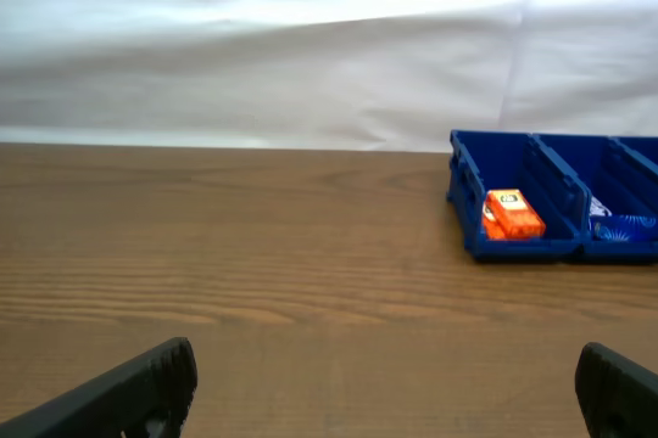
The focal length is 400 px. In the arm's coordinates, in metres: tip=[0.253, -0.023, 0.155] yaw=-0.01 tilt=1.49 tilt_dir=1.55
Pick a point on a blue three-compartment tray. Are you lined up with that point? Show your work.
Blue three-compartment tray: at (656, 177)
Where the gripper would land if lowered straight down: below the picture
Offset right in the picture ≈ 0.265 m
Offset up in the picture ≈ 0.312 m
Picture right, in the arm's axes = (cos(yaw), sin(yaw)) = (cos(-0.01), sin(-0.01)) = (1.000, -0.010)
Picture up, in the arm's axes = (-sin(yaw), cos(yaw)) = (0.010, 1.000)
Move = offset right × picture right + offset up × picture up = 0.265 × (1.000, -0.010) + 0.312 × (0.010, 1.000) = (0.268, 0.309) m
Goal = tip + move = (0.253, -0.023) + (0.268, 0.309) = (0.521, 0.286) m
Length of the move = √(0.268² + 0.309²) = 0.409 m
Lined up (within 0.02 m)? 0.409 ≥ 0.02, so no
